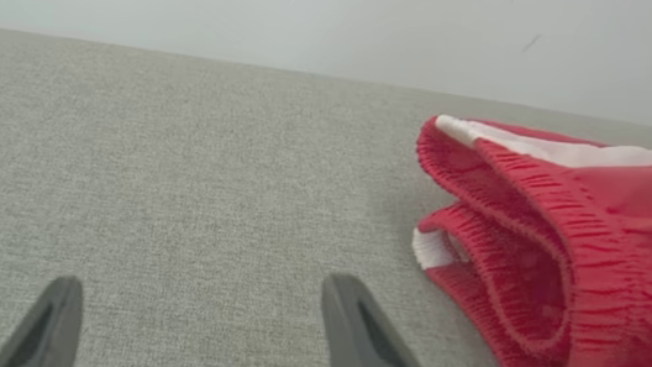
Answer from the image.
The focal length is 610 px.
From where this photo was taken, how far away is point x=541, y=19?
I'd say 61.0cm.
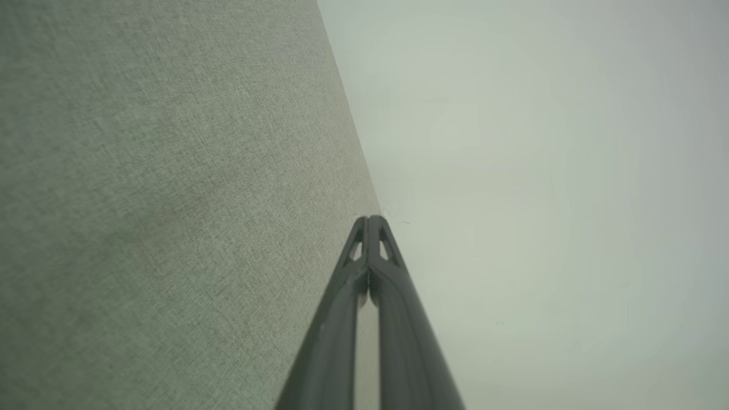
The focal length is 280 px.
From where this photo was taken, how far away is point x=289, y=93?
I'd say 28.4cm.
